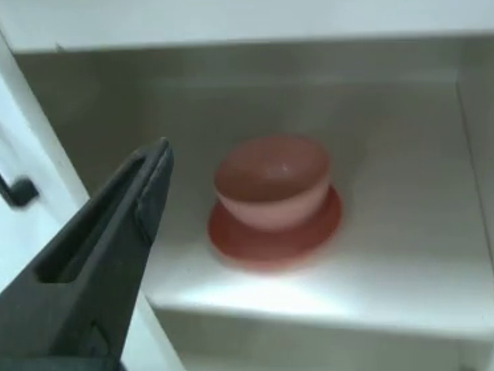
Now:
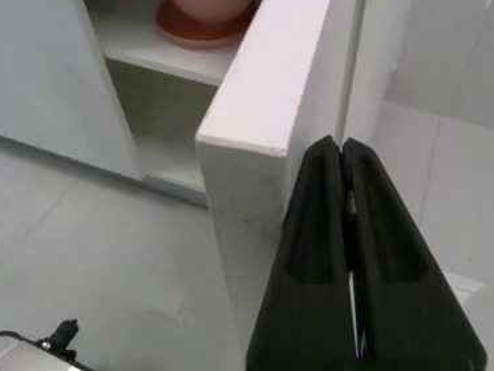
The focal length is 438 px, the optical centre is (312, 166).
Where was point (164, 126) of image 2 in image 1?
[223, 343]
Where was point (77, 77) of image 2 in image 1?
hidden
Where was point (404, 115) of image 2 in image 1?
hidden
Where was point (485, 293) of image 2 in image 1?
out of view
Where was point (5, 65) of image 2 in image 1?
hidden
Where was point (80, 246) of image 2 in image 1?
out of view
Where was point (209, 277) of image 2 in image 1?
out of view
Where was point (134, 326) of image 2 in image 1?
out of view
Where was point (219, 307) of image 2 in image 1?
out of view
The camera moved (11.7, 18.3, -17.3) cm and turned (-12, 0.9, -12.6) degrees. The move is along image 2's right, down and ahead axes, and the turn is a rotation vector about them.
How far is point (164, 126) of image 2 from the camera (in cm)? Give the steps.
In image 1: (223, 343)
Lens distortion: small
With the camera's turn undone = (223, 343) rotated by (12, -0.9, 12.6) degrees = (196, 222)
Shift in y = 222 - 126 = 96 px
Pixels from centre = 222 - 166 = 56 px
Depth = (focal length · move down - pixels from centre · move ahead) / shift = (438 · 18.3 - 56 · (-17.3)) / 96 = (8015.4 - (-968.8)) / 96 = 8984.2 / 96 = 93.6 cm
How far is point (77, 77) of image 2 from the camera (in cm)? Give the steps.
In image 1: hidden, so can't triangulate
Depth ≈ 69.8 cm
